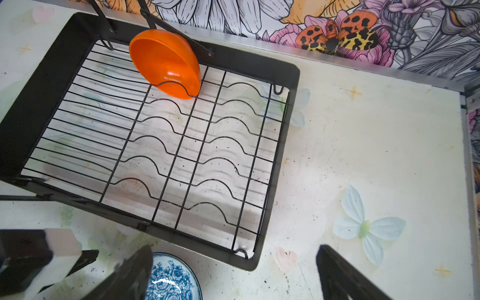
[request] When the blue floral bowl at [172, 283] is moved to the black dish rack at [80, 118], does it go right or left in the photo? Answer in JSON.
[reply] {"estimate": "left"}
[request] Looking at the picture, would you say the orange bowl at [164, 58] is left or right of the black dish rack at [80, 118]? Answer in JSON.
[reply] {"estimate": "right"}
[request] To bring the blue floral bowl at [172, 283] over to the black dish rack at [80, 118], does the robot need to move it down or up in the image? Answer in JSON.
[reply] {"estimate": "up"}
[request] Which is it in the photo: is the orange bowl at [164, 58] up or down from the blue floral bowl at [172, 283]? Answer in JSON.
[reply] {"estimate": "up"}
